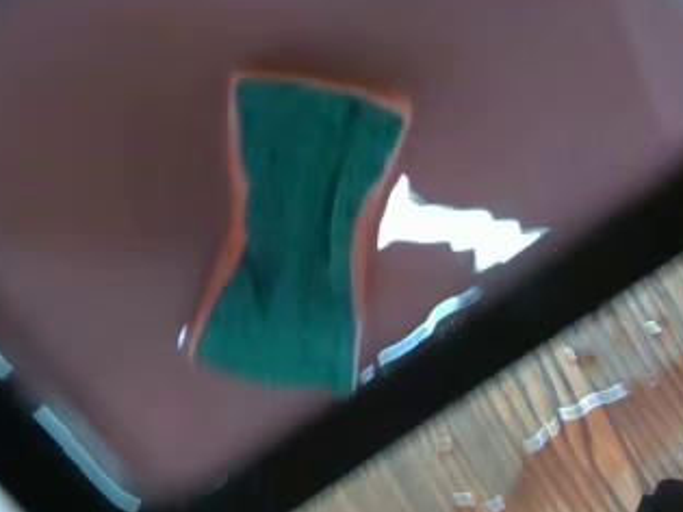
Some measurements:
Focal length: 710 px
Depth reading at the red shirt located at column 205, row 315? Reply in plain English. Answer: I can't tell, because I don't see any red shirt.
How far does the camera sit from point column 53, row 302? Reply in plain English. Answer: Maybe 0.224m.
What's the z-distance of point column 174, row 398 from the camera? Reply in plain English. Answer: Around 0.239m.
